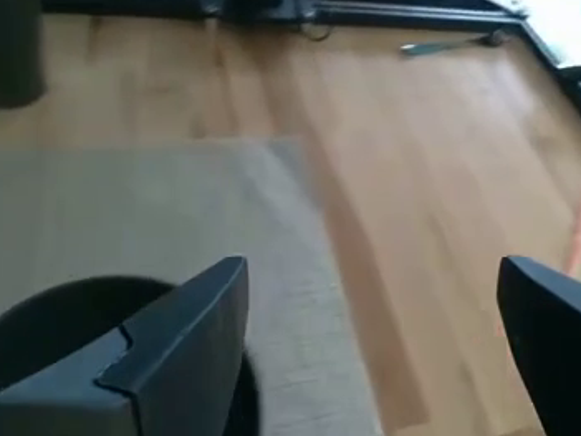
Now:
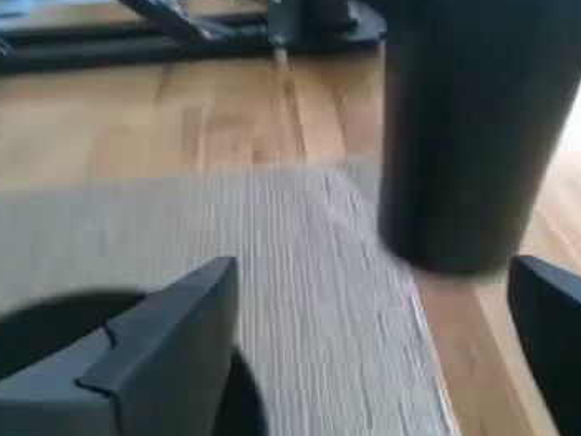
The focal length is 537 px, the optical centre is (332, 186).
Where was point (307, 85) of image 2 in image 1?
[235, 57]
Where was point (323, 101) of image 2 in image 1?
[251, 76]
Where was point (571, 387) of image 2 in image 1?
on the gripper
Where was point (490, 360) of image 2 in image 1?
[387, 319]
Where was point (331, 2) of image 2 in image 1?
out of view
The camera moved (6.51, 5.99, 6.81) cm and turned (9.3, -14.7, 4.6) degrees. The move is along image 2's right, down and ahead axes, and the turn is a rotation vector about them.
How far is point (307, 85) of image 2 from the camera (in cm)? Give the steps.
In image 1: (235, 57)
Lens distortion: small
Without the rotation = (235, 57) rotated by (-9.3, 14.7, -4.6) degrees = (369, 150)
Disparity in y = 150 - 85 = 65 px
Pixels from centre = 150 - 186 = -36 px
Depth = (focal length × move down - pixels from centre × move ahead) / disparity = (537 × 5.99 - (-36) × 6.81) / 65 = (3216.63 - (-245.16)) / 65 = 3461.79 / 65 = 53.3 cm
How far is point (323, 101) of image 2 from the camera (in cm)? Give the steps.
In image 1: (251, 76)
Lens distortion: small
Without the rotation = (251, 76) rotated by (-9.3, 14.7, -4.6) degrees = (385, 167)
Disparity in y = 167 - 101 = 66 px
Pixels from centre = 167 - 186 = -19 px
Depth = (focal length × move down - pixels from centre × move ahead) / disparity = (537 × 5.99 - (-19) × 6.81) / 66 = (3216.63 - (-129.39)) / 66 = 3346.02 / 66 = 50.7 cm
